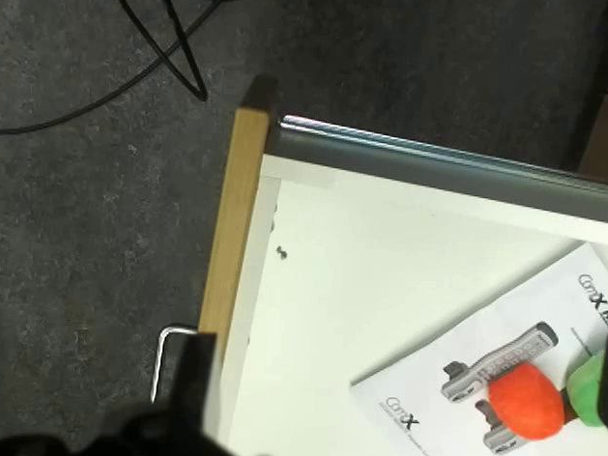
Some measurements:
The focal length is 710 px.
checking depth order, the point at (29, 301) or the paper sheet near (420, 400) nearer the camera? The paper sheet near (420, 400).
Distance from the paper sheet near (420, 400) to the point at (251, 72)? (Unit: millimetres) 771 mm.
Guess how far the point at (45, 250) is from the lens. (Unit: millimetres) 1319 mm.
distance camera the point at (67, 169)
(Unit: millimetres) 1264 mm.
Now find how far the point at (45, 250) is from the point at (335, 12). (Unit: millimetres) 682 mm.
Does the camera see the point at (579, 346) from a shorter distance than the point at (251, 72)? (yes/no) Yes.
Distance of the point at (430, 79) from the lens? (Unit: millimetres) 1194 mm.
